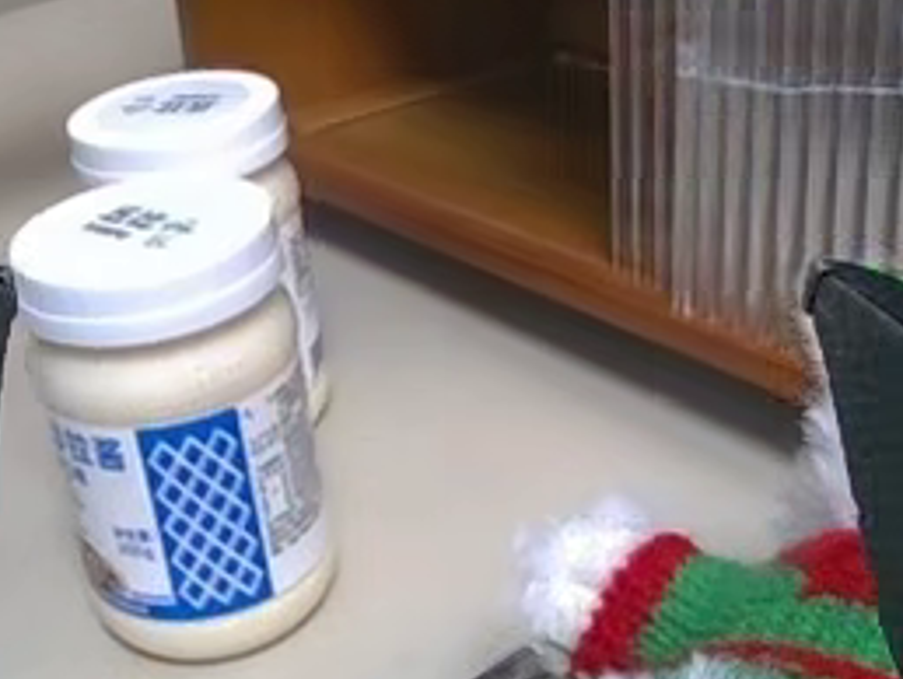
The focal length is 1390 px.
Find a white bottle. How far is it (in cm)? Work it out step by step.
Position in the image: (166, 358)
Edge pixels: (135, 182), (214, 655)
Span in pixels = √((214 - 135)² + (655 - 182)²) = 480 px
True span ≈ 10.5 cm
Distance = focal length · true span / span in pixels = 1390 · 10.5 / 480 = 30.4 cm
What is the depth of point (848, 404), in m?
0.107
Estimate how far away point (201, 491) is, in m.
0.288
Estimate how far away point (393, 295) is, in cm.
44.3
